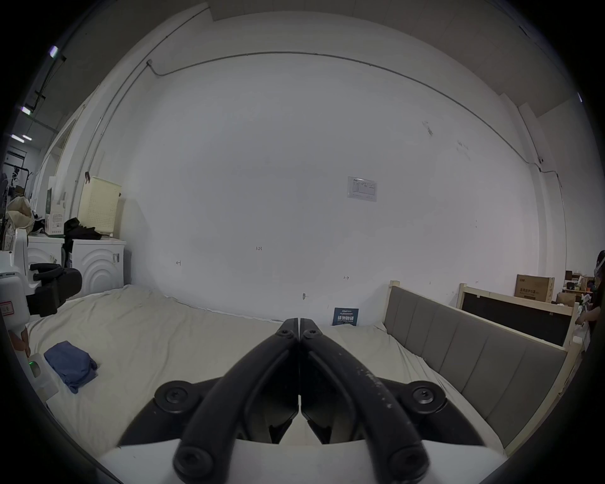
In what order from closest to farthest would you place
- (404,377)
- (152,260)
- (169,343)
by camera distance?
(404,377)
(169,343)
(152,260)

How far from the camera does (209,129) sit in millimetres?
1205

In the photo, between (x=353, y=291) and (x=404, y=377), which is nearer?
(x=404, y=377)

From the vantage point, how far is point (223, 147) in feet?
3.949

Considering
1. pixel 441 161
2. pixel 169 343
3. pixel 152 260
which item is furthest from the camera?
pixel 441 161

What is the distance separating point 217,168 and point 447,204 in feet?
6.440

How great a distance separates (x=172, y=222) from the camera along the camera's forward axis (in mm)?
1179

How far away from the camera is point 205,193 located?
3.908 feet

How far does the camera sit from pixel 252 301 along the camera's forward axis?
1.167 metres

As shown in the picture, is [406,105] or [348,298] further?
[406,105]

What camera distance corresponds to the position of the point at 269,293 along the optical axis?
117.4 centimetres

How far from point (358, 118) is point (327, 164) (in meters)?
0.568

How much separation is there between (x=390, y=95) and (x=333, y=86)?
605 mm

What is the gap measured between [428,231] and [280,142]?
4.476 feet

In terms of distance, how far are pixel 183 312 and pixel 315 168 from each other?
131.1 cm

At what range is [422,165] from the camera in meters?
1.241

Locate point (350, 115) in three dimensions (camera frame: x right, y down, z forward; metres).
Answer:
(0.406, -1.077, 1.239)

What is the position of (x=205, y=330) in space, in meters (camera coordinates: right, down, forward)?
(-0.508, 0.457, 0.773)

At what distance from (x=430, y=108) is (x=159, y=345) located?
9.566 feet

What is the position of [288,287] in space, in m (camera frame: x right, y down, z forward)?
(-0.098, 0.306, 1.179)

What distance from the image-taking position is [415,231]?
1217 millimetres

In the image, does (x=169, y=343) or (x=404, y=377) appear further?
(x=169, y=343)

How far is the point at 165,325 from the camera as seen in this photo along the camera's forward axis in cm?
67.5
